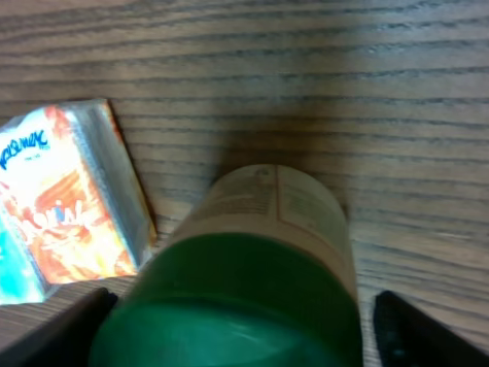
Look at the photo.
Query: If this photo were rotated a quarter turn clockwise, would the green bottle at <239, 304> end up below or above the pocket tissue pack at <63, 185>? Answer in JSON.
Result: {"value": "below"}
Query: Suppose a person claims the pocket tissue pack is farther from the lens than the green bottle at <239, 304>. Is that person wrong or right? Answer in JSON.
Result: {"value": "right"}
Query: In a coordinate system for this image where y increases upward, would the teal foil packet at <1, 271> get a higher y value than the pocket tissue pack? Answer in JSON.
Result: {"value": "no"}
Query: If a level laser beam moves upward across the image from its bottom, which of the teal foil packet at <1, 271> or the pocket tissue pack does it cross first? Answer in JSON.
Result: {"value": "the teal foil packet"}
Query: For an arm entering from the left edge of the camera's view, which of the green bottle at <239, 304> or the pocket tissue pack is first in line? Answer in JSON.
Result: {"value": "the pocket tissue pack"}
